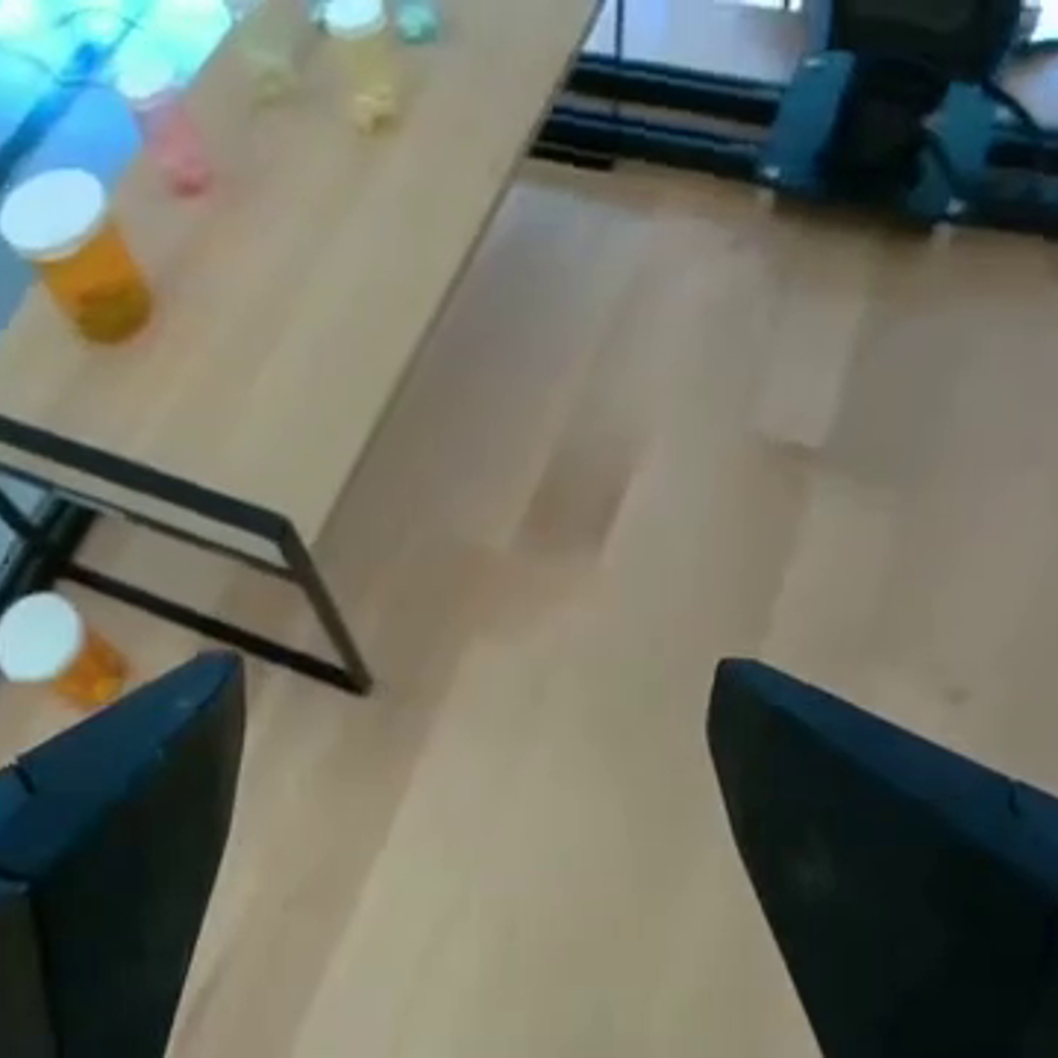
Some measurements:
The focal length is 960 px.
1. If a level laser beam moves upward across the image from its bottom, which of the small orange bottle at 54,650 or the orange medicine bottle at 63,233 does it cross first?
The small orange bottle.
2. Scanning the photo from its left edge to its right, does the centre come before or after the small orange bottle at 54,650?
After.
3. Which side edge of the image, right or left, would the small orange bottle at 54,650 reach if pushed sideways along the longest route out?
Right.
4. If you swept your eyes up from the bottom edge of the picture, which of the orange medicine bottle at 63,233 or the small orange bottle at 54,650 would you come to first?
The small orange bottle.
